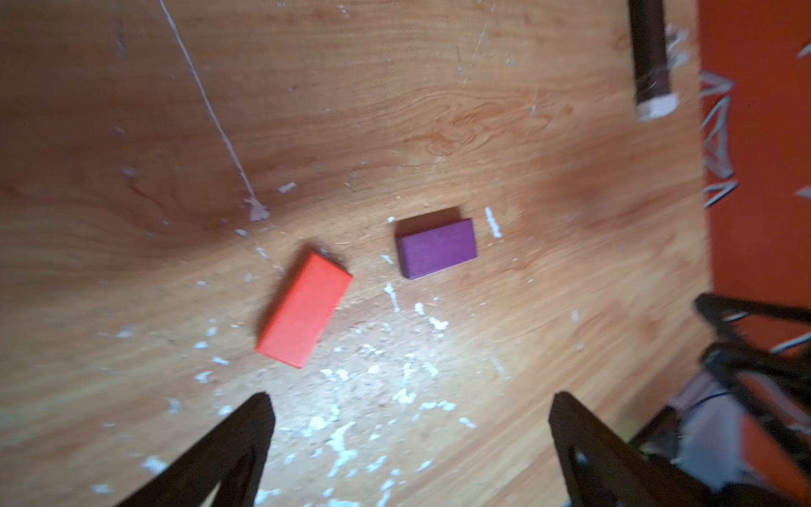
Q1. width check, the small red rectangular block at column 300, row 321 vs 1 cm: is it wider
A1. yes

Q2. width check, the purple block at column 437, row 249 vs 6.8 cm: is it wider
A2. no

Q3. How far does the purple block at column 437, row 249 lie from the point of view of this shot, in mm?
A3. I'd say 199 mm.

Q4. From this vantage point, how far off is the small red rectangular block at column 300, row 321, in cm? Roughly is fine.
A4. Estimated at 17 cm.

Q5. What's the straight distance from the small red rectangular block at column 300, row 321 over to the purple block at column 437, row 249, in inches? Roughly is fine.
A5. Just about 4 in.

